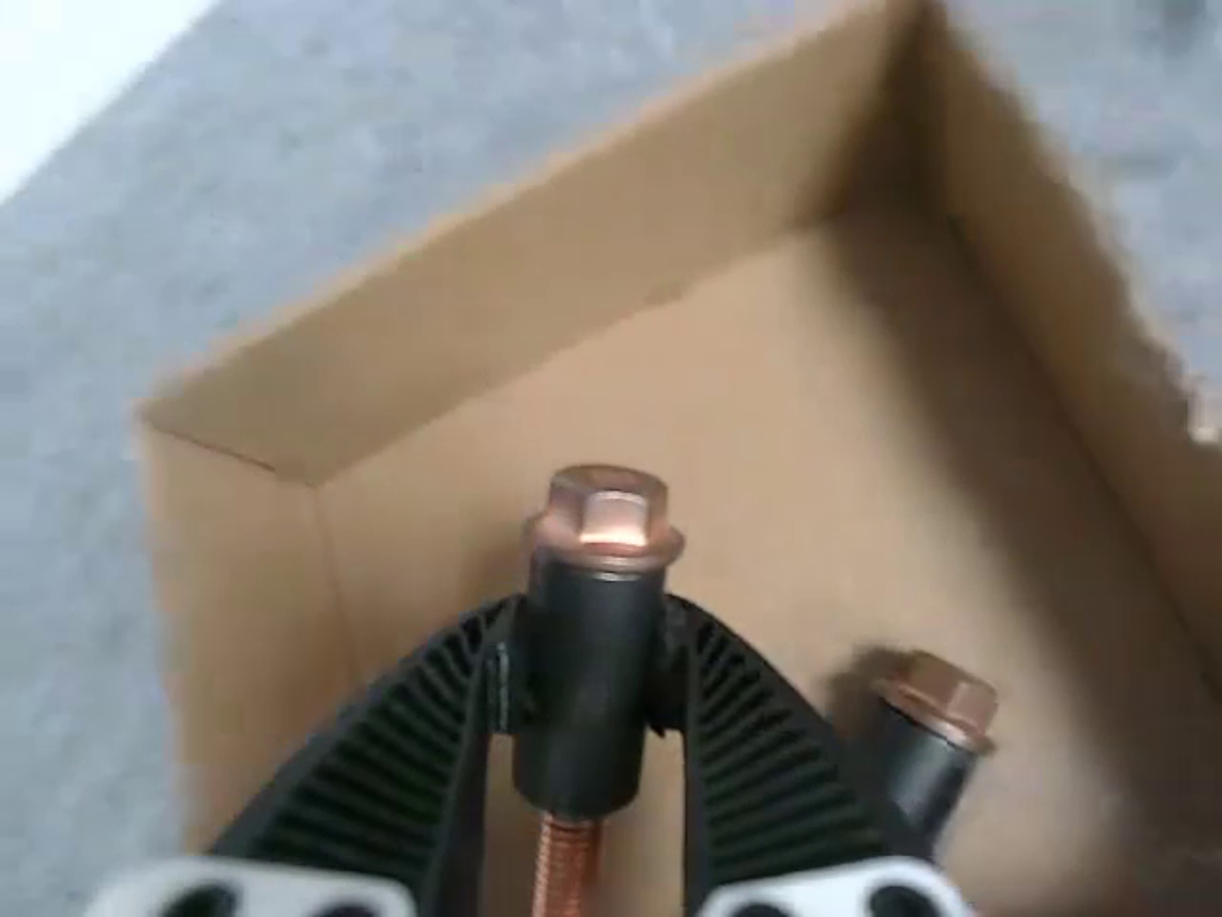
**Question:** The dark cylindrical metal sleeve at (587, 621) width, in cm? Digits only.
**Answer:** 1.6

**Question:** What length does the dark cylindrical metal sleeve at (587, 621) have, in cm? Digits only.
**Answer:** 3.5

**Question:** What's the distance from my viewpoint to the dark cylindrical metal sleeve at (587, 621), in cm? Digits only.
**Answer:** 11.4

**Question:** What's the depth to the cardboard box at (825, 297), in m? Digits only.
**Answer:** 0.177

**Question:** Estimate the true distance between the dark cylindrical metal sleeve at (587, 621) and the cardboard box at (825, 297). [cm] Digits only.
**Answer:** 9.6

